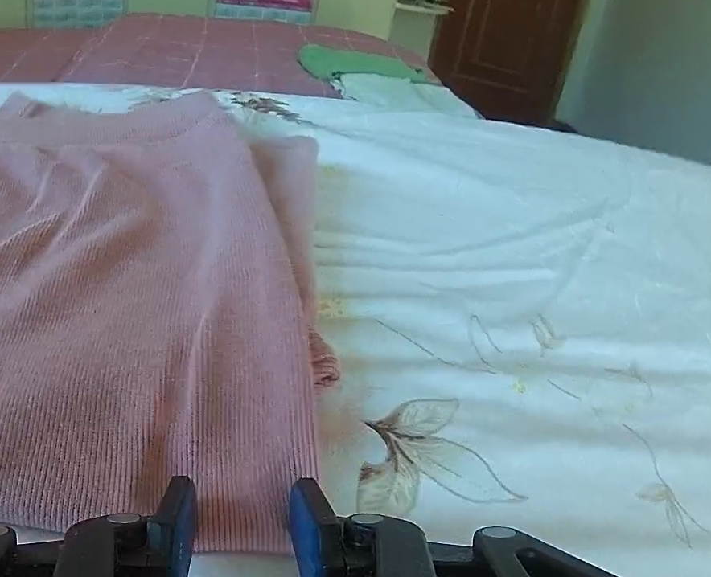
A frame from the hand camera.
front-most of the point at 537,2, the point at 74,76:
The point at 74,76
distance from camera to the point at 86,255:
23 cm
camera-to-point at 232,283 distance:
22 cm
real distance the point at 302,115 to the point at 86,255:
21 cm
the point at 302,115 observed depth:
40 cm
the point at 330,207 z distance from camera:
30 cm
the point at 59,444 observed depth:
15 cm
